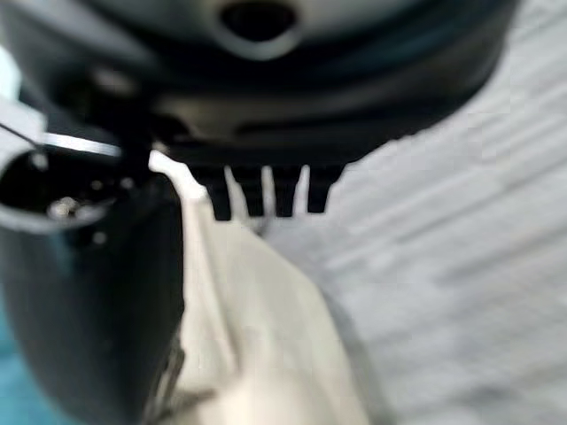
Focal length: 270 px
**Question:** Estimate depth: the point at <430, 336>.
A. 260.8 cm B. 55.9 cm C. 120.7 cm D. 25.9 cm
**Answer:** B

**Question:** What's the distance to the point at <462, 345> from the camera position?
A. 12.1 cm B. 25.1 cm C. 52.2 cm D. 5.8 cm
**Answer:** C

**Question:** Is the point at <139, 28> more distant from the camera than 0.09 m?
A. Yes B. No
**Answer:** B

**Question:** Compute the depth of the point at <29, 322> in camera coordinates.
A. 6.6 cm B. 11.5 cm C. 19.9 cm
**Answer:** A

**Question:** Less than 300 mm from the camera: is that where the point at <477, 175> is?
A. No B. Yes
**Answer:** A

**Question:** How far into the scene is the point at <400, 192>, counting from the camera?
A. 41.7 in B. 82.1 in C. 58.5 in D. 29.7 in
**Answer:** D

